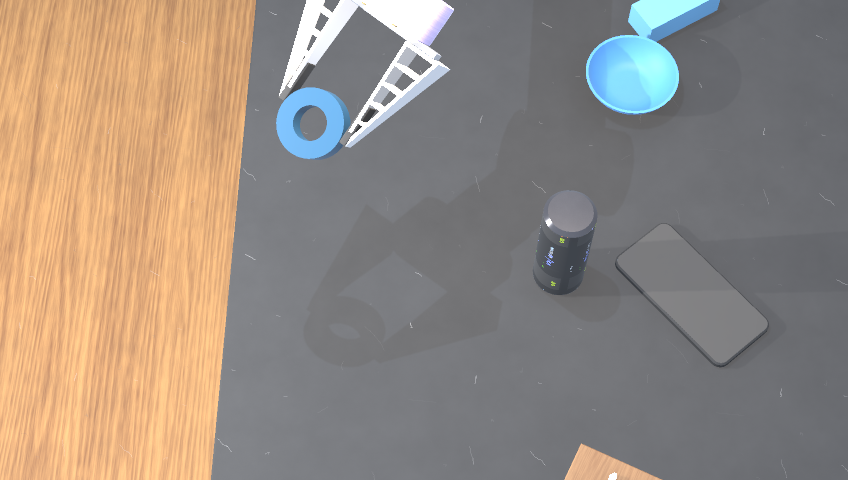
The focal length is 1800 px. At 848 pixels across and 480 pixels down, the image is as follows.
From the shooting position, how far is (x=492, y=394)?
1806mm

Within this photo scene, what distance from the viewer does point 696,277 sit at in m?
1.866

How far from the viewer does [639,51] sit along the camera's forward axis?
6.522ft

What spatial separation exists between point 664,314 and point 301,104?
47.6 centimetres

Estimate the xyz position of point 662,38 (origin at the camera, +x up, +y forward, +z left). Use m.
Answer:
(0.226, 2.016, -0.267)

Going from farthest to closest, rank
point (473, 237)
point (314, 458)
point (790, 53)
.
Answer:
1. point (790, 53)
2. point (473, 237)
3. point (314, 458)

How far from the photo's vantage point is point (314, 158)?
5.239 feet

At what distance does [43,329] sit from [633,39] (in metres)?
0.974

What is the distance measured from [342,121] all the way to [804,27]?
2.232 ft

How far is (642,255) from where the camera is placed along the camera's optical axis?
187.6 cm

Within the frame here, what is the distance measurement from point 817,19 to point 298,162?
61.3cm

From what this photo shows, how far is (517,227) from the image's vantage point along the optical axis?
6.224 ft

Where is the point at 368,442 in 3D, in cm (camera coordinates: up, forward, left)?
(-20.0, 177.8, 5.5)

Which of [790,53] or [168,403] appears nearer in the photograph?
[790,53]

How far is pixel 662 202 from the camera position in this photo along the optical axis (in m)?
1.916

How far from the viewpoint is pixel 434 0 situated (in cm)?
155.5

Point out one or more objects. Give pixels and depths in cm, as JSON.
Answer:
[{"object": "bowl", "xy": [632, 74], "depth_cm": 198.8}, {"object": "can", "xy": [564, 242], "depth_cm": 175.5}]
